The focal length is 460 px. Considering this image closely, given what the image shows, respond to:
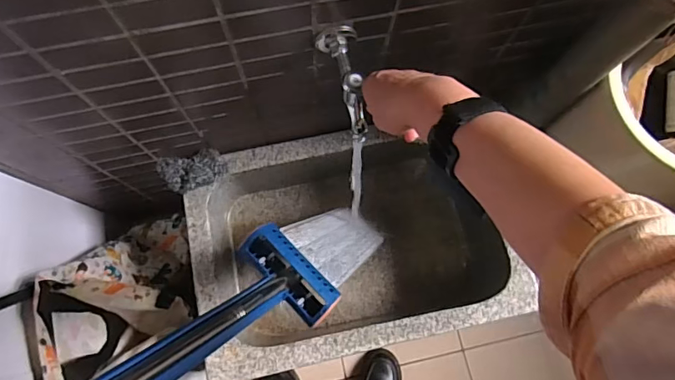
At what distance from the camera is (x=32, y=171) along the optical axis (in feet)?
2.539

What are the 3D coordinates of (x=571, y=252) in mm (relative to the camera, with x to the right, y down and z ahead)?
(121, 32, 246)

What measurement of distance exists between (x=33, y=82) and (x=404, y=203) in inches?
28.88

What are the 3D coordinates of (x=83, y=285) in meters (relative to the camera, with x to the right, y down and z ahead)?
(-0.425, 0.157, 0.784)

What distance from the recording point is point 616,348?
0.214 meters

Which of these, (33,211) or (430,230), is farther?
(430,230)

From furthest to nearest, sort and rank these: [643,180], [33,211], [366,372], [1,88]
[366,372] → [33,211] → [643,180] → [1,88]

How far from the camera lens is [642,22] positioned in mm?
497

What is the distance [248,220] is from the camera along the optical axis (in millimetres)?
1058

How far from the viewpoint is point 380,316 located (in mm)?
1027

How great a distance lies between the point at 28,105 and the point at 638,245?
25.60 inches

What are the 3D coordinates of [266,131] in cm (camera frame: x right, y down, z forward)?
(-13.0, -10.8, 83.7)

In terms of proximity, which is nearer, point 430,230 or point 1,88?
point 1,88

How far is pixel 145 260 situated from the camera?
3.266 ft

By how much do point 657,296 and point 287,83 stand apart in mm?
545

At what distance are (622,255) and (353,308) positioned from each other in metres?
0.832

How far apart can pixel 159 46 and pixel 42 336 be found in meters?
0.507

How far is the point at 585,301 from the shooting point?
23.8cm

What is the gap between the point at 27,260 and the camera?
786 mm

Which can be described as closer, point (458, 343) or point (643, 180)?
point (643, 180)

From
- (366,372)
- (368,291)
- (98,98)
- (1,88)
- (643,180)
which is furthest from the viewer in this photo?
(366,372)

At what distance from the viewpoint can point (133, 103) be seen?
24.91 inches

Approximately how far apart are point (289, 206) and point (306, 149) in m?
0.215
